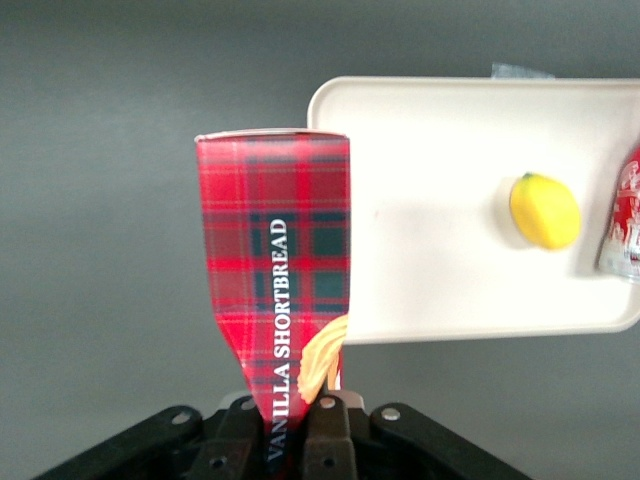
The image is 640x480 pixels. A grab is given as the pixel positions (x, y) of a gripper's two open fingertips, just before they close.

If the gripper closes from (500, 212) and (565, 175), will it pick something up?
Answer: Yes

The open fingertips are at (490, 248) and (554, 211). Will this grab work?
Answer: No

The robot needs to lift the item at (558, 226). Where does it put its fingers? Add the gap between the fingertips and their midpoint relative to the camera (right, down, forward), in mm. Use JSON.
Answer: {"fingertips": [[505, 235], [571, 181]], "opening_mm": 83, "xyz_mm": [217, -37, 389]}

